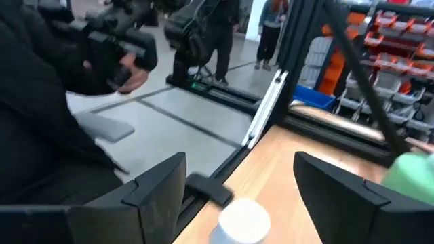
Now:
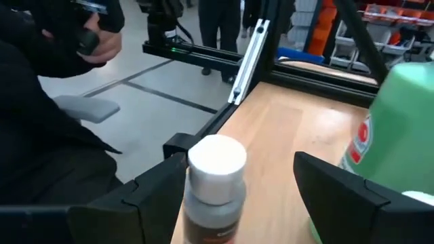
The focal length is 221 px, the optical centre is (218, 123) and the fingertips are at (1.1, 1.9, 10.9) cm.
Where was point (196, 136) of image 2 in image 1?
[209, 178]
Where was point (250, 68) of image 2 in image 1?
[266, 114]
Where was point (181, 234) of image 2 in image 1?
out of view
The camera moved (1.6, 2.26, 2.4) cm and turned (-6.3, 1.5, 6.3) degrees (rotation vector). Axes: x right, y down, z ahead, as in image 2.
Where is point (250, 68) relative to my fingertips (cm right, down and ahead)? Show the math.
Same point in image 1: (266, 114)
Lens distortion: small
With the camera's turn undone = (266, 114) rotated by (6.3, -1.5, -6.3) degrees = (258, 85)
Disparity in y = 85 - 68 = 17 px
Pixels from centre = 85 - 123 = -38 px
Depth = (focal length · move down - pixels from centre · move ahead) / disparity = (221 · 2.26 - (-38) · 2.4) / 17 = (499.46 - (-91.2)) / 17 = 590.66 / 17 = 34.7 cm
Right of the camera = (x - centre x) · depth / focal length = (250 - 218) · 34.7 / 221 = 5.0 cm
Down from the camera = (y - centre y) · depth / focal length = (68 - 123) · 34.7 / 221 = -8.6 cm
Offset = (right, down, depth) - fingertips = (5.0, -8.6, 34.7) - (1.1, 1.9, 10.9) = (3.9, -10.5, 23.8) cm
Between the fingers? no
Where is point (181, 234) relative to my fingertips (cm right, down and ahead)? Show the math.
Same point in image 1: out of view, so can't triangulate
Depth by eye ≈ 16.3 cm
Right of the camera = (x - centre x) · depth / focal length = (181 - 218) · 16.3 / 221 = -2.7 cm
Down from the camera = (y - centre y) · depth / focal length = (234 - 123) · 16.3 / 221 = 8.2 cm
Offset = (right, down, depth) - fingertips = (-2.7, 8.2, 16.3) - (1.1, 1.9, 10.9) = (-3.8, 6.3, 5.4) cm
Between the fingers? no
